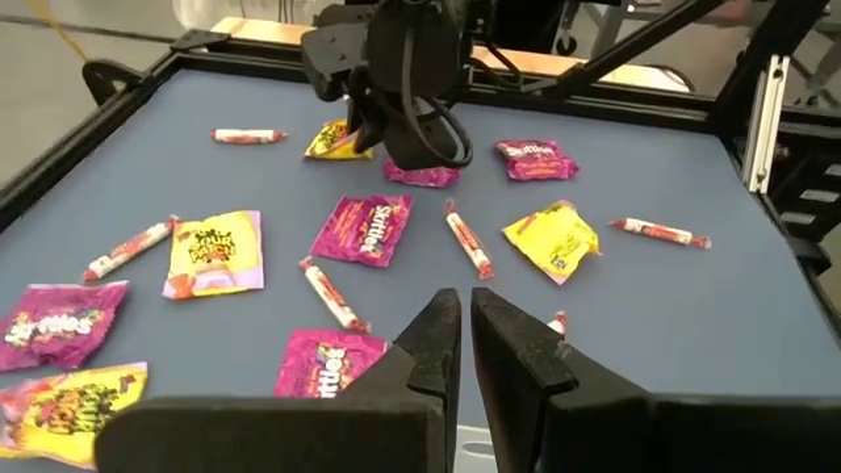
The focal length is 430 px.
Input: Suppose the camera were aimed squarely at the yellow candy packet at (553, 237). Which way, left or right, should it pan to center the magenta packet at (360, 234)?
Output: Left
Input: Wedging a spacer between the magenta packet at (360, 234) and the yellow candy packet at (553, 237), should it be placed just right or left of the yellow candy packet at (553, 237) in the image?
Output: Left
